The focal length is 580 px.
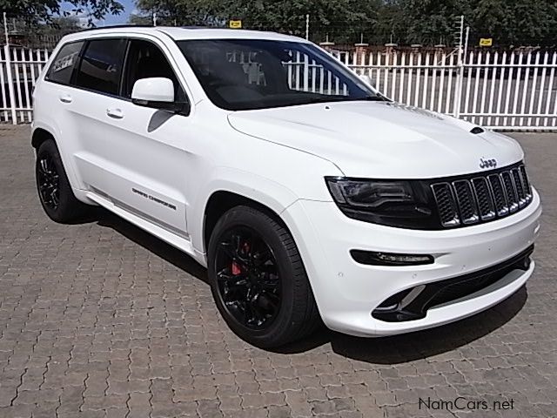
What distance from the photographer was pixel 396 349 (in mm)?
3545

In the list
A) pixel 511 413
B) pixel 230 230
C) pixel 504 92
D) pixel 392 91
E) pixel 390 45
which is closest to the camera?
pixel 511 413

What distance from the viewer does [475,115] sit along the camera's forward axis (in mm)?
12227

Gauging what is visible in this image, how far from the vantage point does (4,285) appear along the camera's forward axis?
4438mm

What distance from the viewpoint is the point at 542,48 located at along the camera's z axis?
112 feet

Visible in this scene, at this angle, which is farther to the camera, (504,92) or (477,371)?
(504,92)

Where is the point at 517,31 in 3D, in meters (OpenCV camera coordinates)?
(14.01, -10.39, 33.78)

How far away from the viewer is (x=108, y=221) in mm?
5973

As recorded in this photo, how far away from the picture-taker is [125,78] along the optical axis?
4570mm

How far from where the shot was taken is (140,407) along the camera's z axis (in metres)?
2.97

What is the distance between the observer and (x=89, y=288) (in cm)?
438

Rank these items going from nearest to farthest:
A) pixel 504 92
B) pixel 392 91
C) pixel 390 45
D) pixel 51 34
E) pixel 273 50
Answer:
1. pixel 273 50
2. pixel 392 91
3. pixel 504 92
4. pixel 51 34
5. pixel 390 45

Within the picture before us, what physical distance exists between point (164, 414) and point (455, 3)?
36359 mm

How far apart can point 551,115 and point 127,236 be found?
9.92 metres

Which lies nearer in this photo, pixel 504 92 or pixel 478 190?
pixel 478 190

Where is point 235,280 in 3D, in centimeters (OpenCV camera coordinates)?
(-27, 45, 360)

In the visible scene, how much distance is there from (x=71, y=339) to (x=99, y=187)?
1.64 m

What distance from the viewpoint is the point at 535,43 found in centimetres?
3481

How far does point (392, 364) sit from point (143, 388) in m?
1.43

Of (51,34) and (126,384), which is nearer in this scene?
(126,384)

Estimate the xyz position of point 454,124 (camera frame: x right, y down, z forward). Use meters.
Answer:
(1.18, -0.56, 3.85)

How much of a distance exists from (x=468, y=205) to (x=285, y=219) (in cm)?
99

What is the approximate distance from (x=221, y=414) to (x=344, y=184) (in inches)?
52.2
